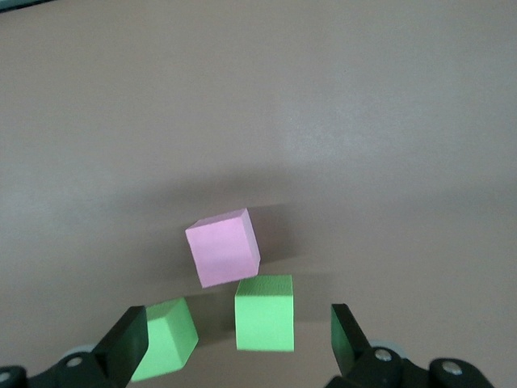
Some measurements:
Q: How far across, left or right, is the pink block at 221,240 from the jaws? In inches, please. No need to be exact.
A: 1 in left
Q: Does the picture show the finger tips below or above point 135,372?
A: above
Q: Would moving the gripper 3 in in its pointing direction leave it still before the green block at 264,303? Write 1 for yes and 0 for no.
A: 1
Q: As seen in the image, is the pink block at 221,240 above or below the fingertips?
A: above
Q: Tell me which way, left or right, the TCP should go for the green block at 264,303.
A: right
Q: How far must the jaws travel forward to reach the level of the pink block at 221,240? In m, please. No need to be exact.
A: ~0.15 m
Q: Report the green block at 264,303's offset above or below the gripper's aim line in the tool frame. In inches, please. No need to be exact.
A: 3 in down
